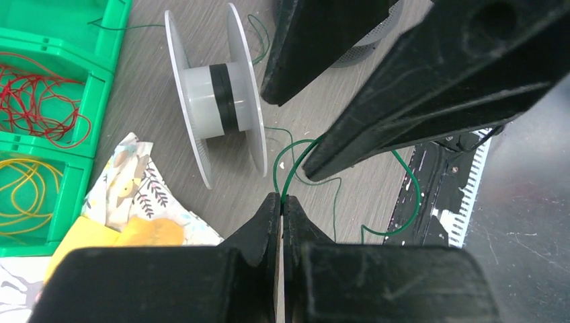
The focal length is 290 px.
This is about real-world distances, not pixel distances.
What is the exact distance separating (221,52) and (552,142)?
24.03 inches

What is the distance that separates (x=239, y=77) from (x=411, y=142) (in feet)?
0.764

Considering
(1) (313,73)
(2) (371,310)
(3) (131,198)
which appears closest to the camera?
(2) (371,310)

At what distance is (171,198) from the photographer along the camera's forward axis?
40.7 cm

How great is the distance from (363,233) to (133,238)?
327 mm

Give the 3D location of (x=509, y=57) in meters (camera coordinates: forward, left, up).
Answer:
(0.082, -0.064, 0.030)

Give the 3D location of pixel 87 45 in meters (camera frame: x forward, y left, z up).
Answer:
(0.425, 0.292, 0.174)

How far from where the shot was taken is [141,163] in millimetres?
409

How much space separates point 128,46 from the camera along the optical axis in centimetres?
43.7

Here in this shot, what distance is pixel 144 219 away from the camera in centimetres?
39.2

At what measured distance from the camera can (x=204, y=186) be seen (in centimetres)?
42.2

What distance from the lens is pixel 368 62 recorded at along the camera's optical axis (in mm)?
498

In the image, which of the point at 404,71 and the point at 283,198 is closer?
the point at 404,71

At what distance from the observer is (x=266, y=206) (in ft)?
0.385

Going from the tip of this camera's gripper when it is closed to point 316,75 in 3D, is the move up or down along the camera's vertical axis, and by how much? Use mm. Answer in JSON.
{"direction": "up", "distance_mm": 58}

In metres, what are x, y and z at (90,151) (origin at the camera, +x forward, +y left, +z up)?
(0.374, 0.252, 0.015)

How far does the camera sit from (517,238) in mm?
487

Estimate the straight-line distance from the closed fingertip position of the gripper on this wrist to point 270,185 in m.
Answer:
0.289

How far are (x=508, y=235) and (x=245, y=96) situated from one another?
495 mm

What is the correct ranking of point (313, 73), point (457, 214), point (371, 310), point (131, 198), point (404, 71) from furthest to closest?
1. point (457, 214)
2. point (131, 198)
3. point (313, 73)
4. point (404, 71)
5. point (371, 310)

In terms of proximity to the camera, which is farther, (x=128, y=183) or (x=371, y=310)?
(x=128, y=183)

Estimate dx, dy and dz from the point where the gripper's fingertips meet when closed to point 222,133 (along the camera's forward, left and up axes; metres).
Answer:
(0.188, 0.070, 0.052)

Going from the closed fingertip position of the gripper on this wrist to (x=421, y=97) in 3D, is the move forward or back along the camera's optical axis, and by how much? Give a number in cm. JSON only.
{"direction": "back", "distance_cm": 7.8}

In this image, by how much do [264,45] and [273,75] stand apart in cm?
38.8

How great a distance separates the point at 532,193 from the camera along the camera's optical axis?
50.5cm

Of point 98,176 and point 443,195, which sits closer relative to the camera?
point 98,176

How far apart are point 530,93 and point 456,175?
1.480 ft
